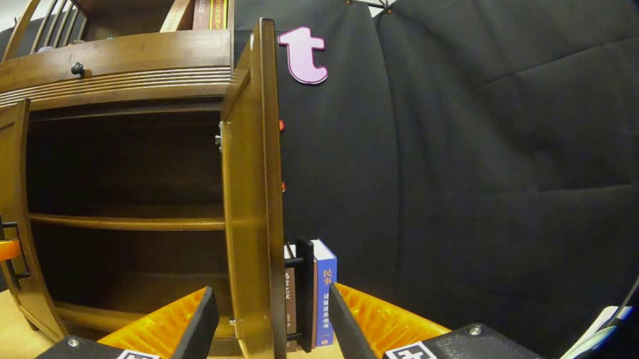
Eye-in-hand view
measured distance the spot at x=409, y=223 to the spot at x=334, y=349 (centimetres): 64.4
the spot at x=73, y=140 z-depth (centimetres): 59.8
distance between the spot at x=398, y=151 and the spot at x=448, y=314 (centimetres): 75.8
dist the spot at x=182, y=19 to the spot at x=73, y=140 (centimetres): 54.8
